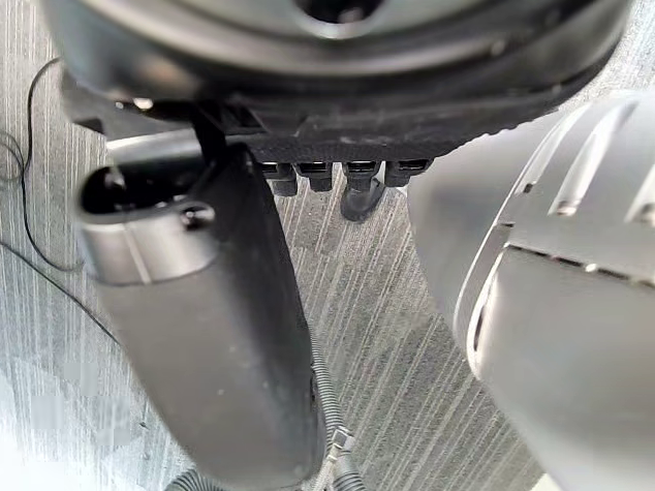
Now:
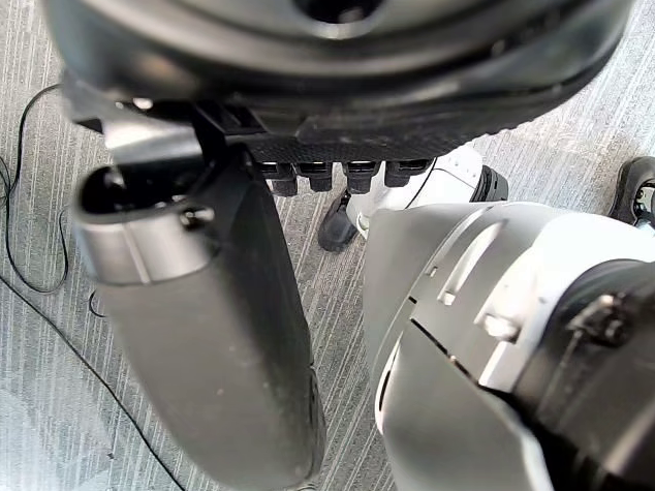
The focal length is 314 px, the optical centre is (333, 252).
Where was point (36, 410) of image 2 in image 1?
[68, 384]
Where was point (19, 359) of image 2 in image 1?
[47, 336]
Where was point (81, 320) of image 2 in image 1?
hidden
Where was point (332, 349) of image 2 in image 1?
[356, 320]
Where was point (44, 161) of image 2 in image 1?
[56, 138]
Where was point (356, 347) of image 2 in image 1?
[381, 317]
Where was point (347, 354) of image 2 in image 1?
[371, 324]
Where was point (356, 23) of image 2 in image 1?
on the gripper
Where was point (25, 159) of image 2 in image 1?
[36, 137]
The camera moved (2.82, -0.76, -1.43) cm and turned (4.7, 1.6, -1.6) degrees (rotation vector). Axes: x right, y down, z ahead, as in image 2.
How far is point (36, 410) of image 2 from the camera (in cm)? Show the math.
Match in image 1: (68, 384)
Lens distortion: small
Corrected for the turn = (68, 384) rotated by (-4.7, -1.6, 1.6) degrees = (38, 411)
Shift in x = 38 - 36 = 2 px, too small to triangulate
Depth ~ 90.8 cm
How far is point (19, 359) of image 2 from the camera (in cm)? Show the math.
Match in image 1: (47, 336)
Lens distortion: small
Corrected for the turn = (47, 336) rotated by (-4.7, -1.6, 1.6) degrees = (20, 358)
Shift in x = 20 - 19 = 1 px, too small to triangulate
Depth ~ 87.4 cm
